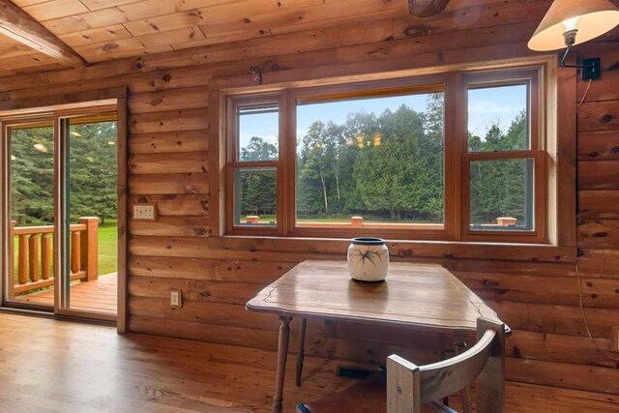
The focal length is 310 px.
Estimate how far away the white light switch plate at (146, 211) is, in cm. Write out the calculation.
Edges: (132, 211), (156, 211)
Physical size ~ 19.6 cm
Size in the image = 156 - 132 = 24 px
Depth = focal length * physical size / size in the image = 310 * 19.6 / 24 = 253.2 cm
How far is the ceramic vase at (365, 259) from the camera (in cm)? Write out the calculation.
Edges: (367, 237), (367, 282)
Physical size ~ 20.7 cm
Size in the image = 282 - 237 = 45 px
Depth = focal length * physical size / size in the image = 310 * 20.7 / 45 = 142.6 cm
